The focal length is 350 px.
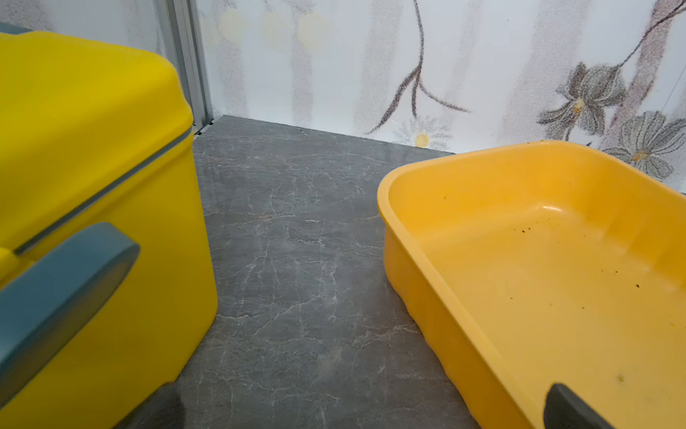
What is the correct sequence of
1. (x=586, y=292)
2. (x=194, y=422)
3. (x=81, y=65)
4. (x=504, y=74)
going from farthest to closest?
1. (x=504, y=74)
2. (x=586, y=292)
3. (x=194, y=422)
4. (x=81, y=65)

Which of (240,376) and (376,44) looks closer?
(240,376)

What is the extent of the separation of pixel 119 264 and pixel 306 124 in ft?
1.36

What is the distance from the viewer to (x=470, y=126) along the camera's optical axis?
447mm

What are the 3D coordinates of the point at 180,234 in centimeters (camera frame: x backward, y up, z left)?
(-17.6, -0.9, 7.8)

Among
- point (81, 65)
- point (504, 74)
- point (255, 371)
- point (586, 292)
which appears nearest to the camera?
point (81, 65)

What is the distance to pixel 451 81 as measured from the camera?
1.388ft

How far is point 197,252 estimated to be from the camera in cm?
19.3

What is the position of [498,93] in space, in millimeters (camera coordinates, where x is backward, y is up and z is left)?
(-420, 141, -195)

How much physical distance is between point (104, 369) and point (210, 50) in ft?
1.33

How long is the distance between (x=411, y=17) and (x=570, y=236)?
0.917 feet

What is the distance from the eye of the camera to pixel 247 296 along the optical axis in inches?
9.94

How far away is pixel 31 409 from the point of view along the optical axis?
120 mm

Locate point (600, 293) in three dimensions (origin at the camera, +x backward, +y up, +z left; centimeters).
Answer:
(-26.3, -5.9, -20.4)

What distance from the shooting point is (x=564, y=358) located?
0.22 m

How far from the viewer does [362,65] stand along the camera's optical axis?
43.2 cm

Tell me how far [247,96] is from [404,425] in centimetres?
41.9

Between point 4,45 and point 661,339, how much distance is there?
15.50 inches

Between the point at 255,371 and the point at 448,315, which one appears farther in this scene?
the point at 255,371

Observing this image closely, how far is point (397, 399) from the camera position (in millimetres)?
202

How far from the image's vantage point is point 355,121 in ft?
1.55

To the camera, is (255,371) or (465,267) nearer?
(255,371)

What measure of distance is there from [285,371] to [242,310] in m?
0.05
